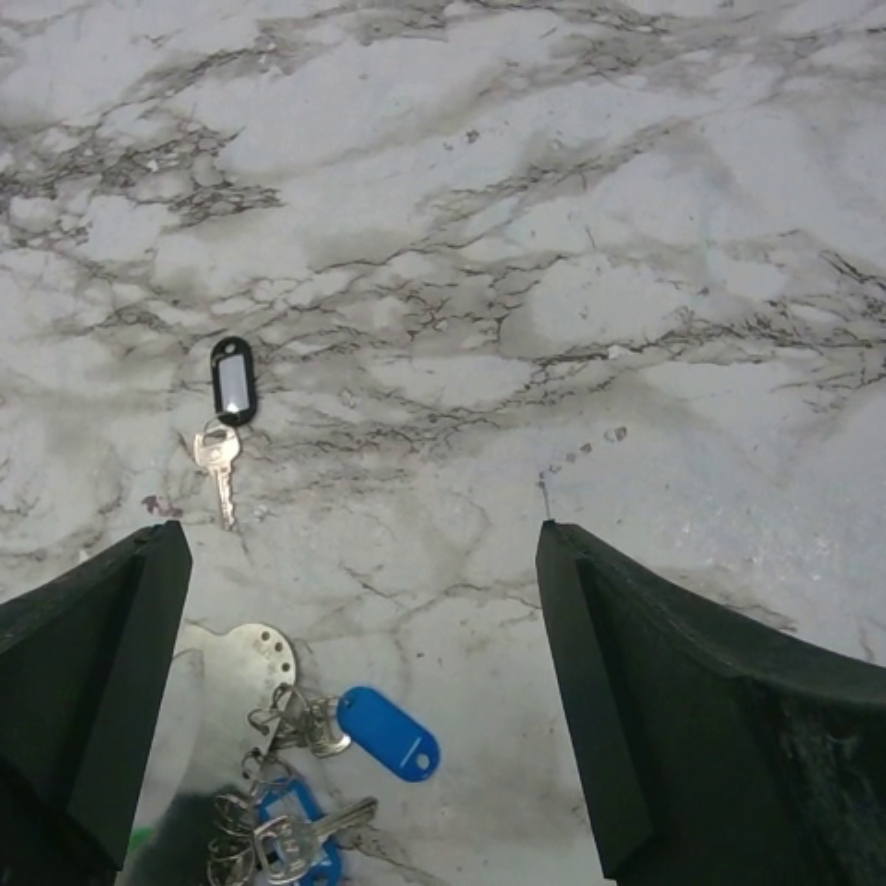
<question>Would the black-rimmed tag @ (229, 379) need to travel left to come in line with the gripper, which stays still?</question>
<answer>Nope.</answer>
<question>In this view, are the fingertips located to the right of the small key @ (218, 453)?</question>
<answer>Yep.</answer>
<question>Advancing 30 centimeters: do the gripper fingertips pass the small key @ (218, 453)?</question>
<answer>Yep.</answer>
